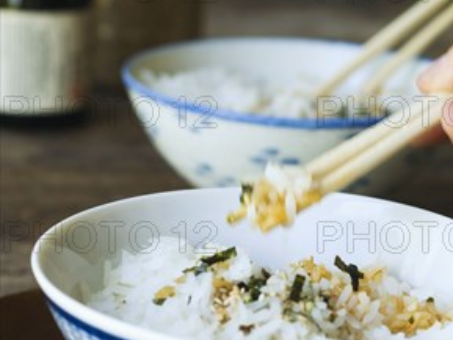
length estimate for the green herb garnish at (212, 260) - 15 mm.
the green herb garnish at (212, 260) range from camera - 499 mm.
